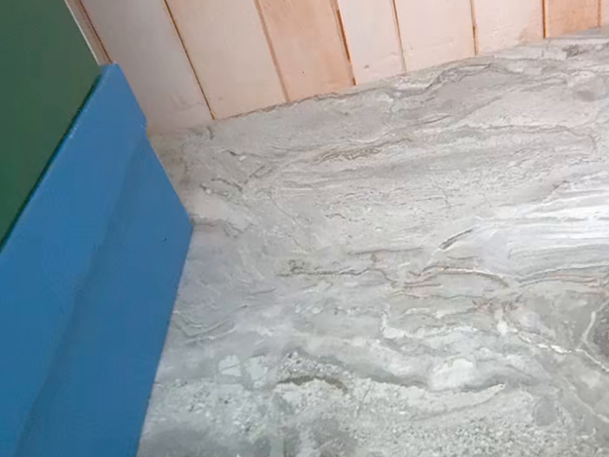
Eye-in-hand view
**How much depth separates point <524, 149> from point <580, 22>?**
12 cm

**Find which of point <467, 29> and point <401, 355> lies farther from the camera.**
Point <467, 29>

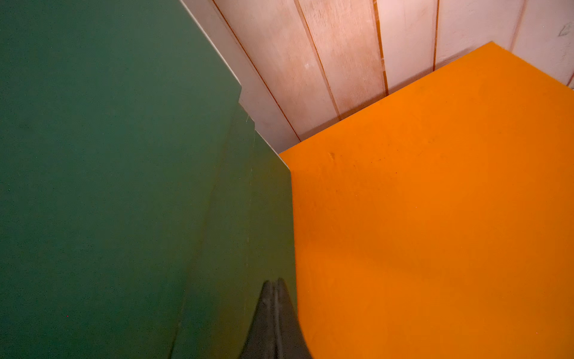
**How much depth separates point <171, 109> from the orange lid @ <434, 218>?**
6 cm

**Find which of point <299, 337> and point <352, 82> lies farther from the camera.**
Point <352, 82>

